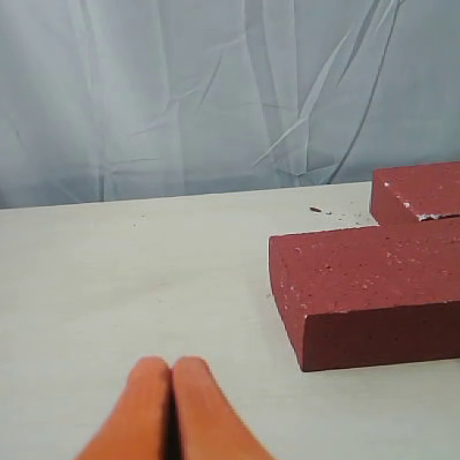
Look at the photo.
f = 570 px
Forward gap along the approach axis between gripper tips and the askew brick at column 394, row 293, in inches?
Looks like 10.0 inches.
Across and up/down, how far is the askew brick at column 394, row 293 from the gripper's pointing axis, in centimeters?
It's 15.6 centimeters to the right and 9.2 centimeters down.
